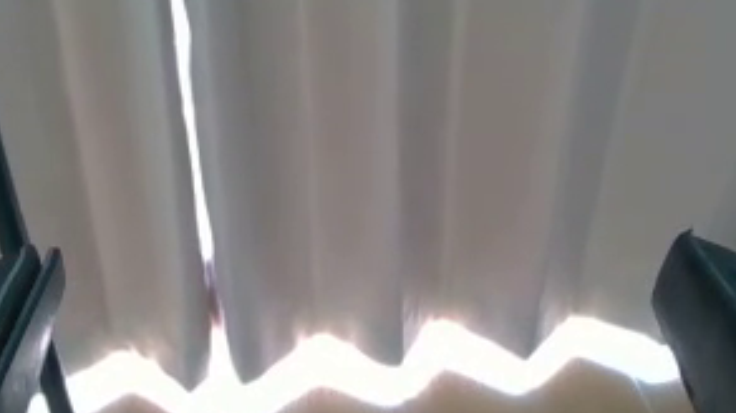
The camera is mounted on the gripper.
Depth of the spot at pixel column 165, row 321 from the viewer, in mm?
Around 983 mm.
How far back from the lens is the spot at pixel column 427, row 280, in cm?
Around 101.0 cm.
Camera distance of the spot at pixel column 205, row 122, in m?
Around 0.839 m.
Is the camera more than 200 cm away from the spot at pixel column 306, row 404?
No.
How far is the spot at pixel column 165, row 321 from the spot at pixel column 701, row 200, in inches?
Around 25.3 in.
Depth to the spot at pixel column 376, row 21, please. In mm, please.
Around 805 mm.
